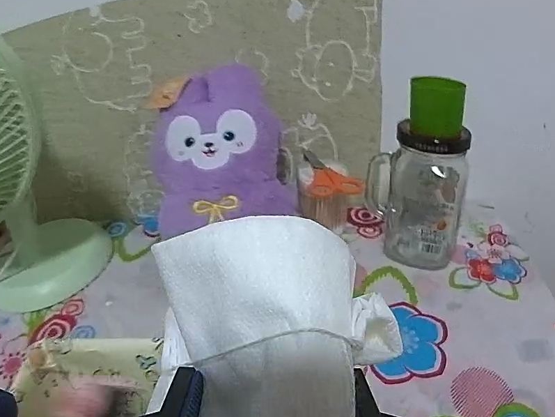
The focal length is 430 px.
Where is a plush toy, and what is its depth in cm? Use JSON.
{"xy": [216, 142], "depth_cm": 40.4}
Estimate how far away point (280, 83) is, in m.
0.454
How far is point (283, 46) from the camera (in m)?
0.428
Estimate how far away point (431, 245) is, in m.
0.402
